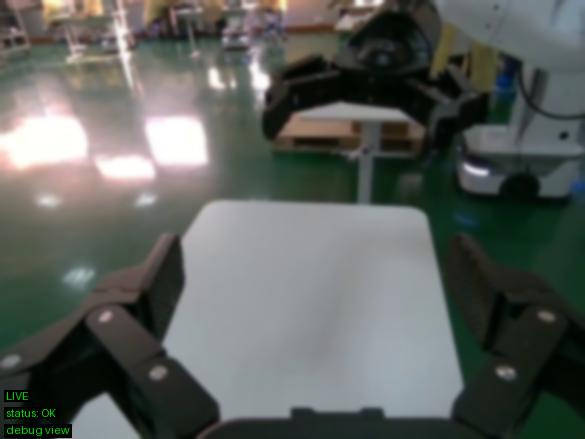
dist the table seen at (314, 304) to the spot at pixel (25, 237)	8 ft
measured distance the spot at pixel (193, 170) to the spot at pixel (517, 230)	7 ft
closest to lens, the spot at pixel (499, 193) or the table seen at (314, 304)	The table seen at (314, 304)
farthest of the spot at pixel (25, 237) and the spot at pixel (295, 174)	The spot at pixel (295, 174)
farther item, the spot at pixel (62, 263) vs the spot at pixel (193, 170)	The spot at pixel (193, 170)
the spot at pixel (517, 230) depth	7 ft
